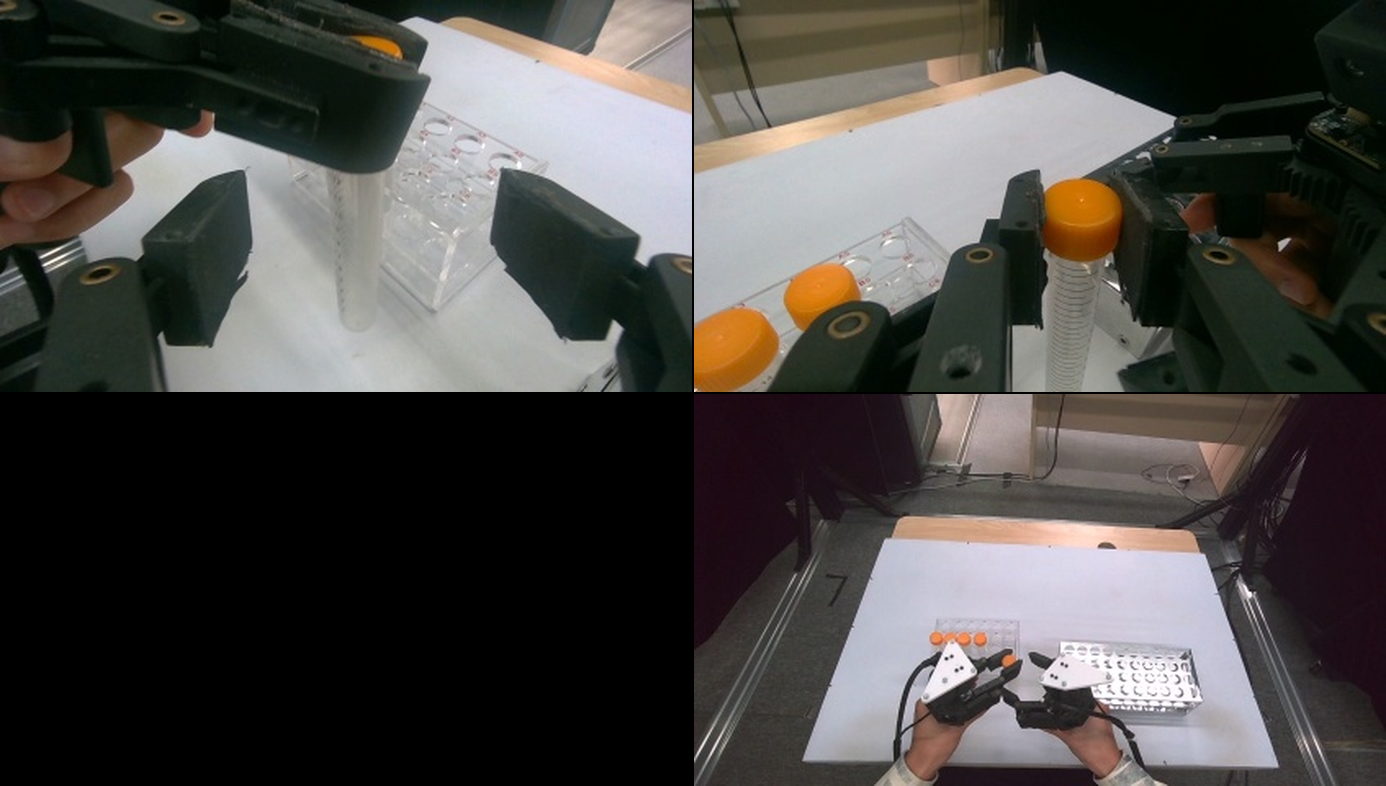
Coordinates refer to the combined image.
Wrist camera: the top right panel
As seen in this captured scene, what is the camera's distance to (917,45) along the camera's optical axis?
157.0 centimetres

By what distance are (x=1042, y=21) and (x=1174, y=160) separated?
5.102 feet

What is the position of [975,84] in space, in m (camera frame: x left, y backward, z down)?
(0.112, -0.630, -0.198)

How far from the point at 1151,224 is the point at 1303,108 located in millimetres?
114

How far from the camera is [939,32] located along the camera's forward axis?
160.5 centimetres

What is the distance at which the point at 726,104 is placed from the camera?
1264 mm

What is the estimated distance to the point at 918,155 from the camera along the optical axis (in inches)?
15.68

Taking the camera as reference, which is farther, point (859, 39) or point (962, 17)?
point (962, 17)

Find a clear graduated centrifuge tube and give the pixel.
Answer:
(1072, 323)

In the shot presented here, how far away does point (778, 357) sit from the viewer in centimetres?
11.0

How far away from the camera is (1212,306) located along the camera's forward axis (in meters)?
0.049

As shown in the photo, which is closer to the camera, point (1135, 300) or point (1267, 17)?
point (1135, 300)

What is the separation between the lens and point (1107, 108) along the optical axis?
1.811 feet

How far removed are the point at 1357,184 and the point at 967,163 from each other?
341mm

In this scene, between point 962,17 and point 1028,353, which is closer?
point 1028,353

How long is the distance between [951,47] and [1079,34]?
2.152 feet

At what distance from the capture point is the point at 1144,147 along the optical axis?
0.312 m

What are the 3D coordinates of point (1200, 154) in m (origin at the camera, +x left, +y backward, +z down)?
(-0.061, -0.132, -0.015)
